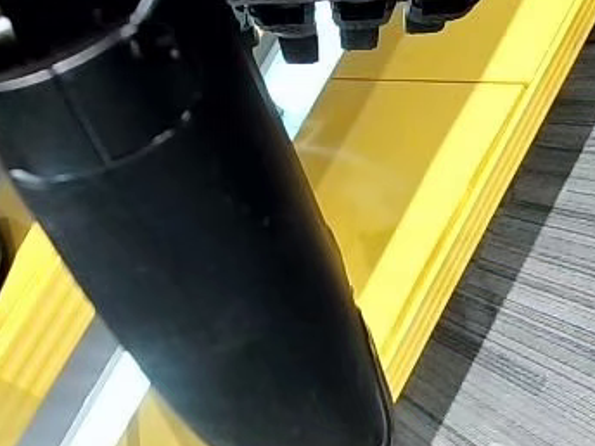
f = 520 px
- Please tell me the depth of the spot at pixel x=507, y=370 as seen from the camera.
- 0.730 m.
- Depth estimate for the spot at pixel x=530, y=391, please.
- 0.698 m.
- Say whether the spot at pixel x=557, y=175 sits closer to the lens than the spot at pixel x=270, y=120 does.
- Nope.
